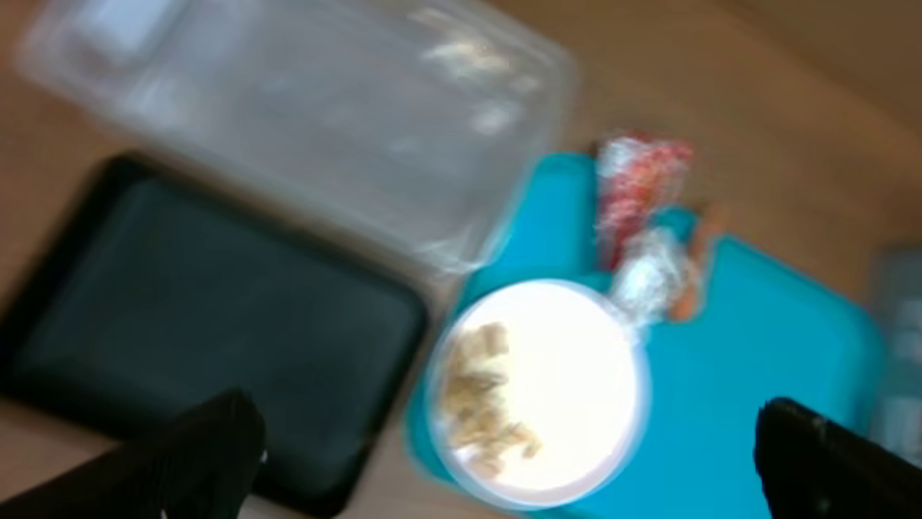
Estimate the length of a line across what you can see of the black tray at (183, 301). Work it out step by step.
Real size ≈ 27.6 cm
Edges: (40, 262), (383, 417)
Size in the image = sqrt((383 - 40)^2 + (417 - 262)^2) = 376 px
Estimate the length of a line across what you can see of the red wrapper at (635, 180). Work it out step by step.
Real size ≈ 13.1 cm
Edges: (603, 267), (653, 133)
Size in the image = sqrt((653 - 603)^2 + (267 - 133)^2) = 143 px
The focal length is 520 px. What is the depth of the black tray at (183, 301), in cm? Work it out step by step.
Depth = focal length * real size / size in the image = 520 * 27.6 / 376 = 38.2 cm
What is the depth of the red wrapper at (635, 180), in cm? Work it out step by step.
Depth = focal length * real size / size in the image = 520 * 13.1 / 143 = 47.6 cm
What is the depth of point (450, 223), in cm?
46.0
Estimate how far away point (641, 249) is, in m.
0.460
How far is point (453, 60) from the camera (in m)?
0.477
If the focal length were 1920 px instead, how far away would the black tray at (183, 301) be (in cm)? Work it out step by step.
Depth = focal length * real size / size in the image = 1920 * 27.6 / 376 = 140.9 cm
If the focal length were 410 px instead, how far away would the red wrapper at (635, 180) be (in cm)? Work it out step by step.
Depth = focal length * real size / size in the image = 410 * 13.1 / 143 = 37.6 cm
